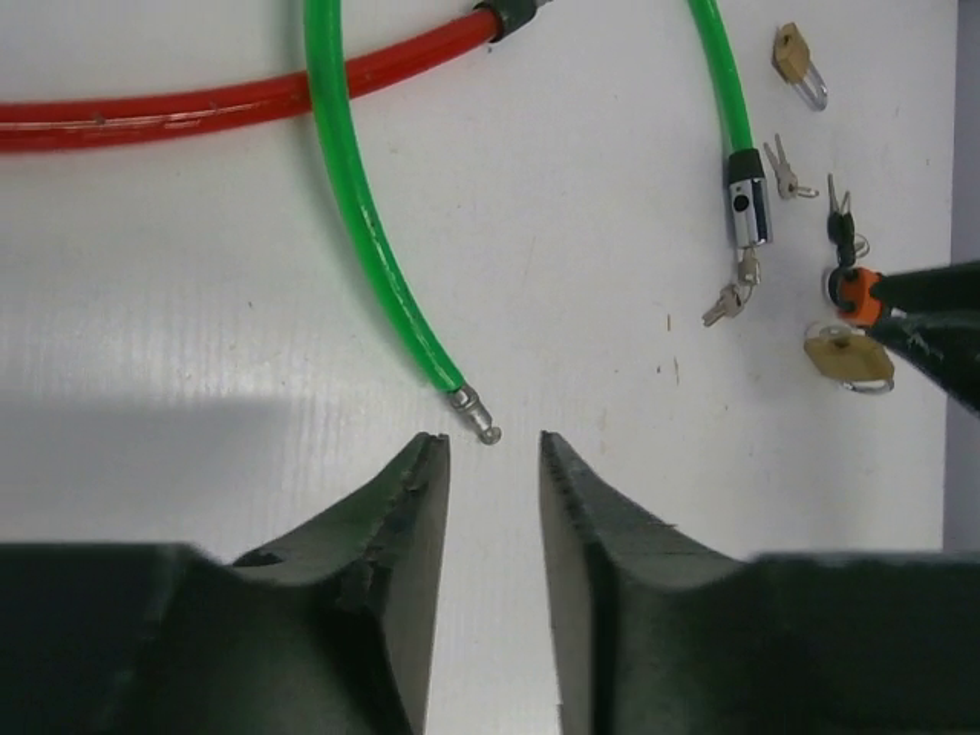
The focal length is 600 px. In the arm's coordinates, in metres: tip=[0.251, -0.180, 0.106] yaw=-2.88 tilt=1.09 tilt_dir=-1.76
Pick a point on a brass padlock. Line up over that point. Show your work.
Brass padlock: pixel (846, 356)
Going straight down, the gripper lands at: (336, 431)
Gap right in the picture ≈ 0.364 m
Gap up in the picture ≈ 0.043 m
Picture right, in the arm's axes = (cos(yaw), sin(yaw)) = (cos(-2.88), sin(-2.88)) = (-0.966, -0.259)
Picture up, in the arm's axes = (-sin(yaw), cos(yaw)) = (0.259, -0.966)
Move = gap right × picture right + gap up × picture up = 0.364 × (-0.966, -0.259) + 0.043 × (0.259, -0.966) = (-0.340, -0.136) m
Target = tip + move = (0.251, -0.180) + (-0.340, -0.136) = (-0.089, -0.316) m
Distance to move = √((-0.340)² + (-0.136)²) = 0.366 m
Lined up already (within 0.02 m)? 0.366 ≥ 0.02, so no
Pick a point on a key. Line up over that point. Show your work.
Key: pixel (790, 190)
Going straight down, the gripper lands at: (336, 431)
Gap right in the picture ≈ 0.332 m
Gap up in the picture ≈ 0.161 m
Picture right, in the arm's axes = (cos(yaw), sin(yaw)) = (cos(-2.88), sin(-2.88)) = (-0.966, -0.259)
Picture up, in the arm's axes = (-sin(yaw), cos(yaw)) = (0.259, -0.966)
Move = gap right × picture right + gap up × picture up = 0.332 × (-0.966, -0.259) + 0.161 × (0.259, -0.966) = (-0.279, -0.242) m
Target = tip + move = (0.251, -0.180) + (-0.279, -0.242) = (-0.028, -0.422) m
Distance to move = √((-0.279)² + (-0.242)²) = 0.369 m
Lined up already (within 0.02 m)? 0.369 ≥ 0.02, so no
